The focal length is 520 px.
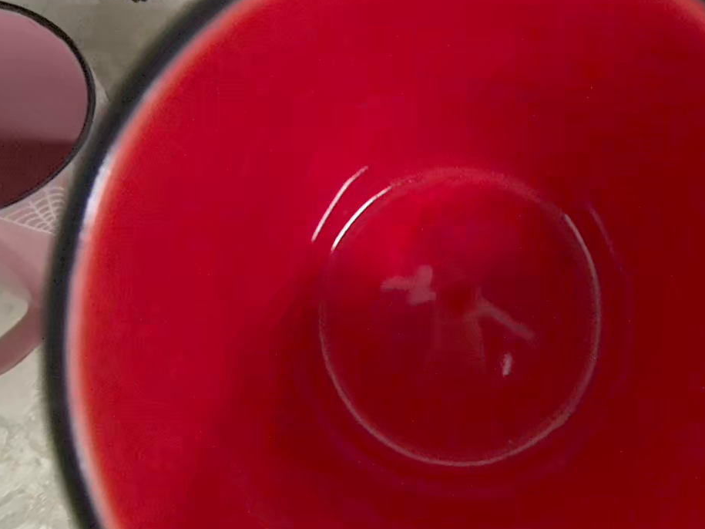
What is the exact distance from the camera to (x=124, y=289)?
0.225ft

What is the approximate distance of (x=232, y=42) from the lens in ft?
0.21

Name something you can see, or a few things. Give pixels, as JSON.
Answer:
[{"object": "glossy red ceramic mug", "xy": [465, 335]}]

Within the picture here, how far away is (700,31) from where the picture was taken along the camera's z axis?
0.06m

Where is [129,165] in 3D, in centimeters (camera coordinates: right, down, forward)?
(-2.4, -1.0, 6.5)

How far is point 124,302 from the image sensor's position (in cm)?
6.9

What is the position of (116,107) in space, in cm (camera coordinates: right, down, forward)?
(-2.4, -1.5, 6.4)

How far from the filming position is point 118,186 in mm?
65

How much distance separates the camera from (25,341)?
0.26 metres

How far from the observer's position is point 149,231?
0.230 ft

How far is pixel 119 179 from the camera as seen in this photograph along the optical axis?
65mm
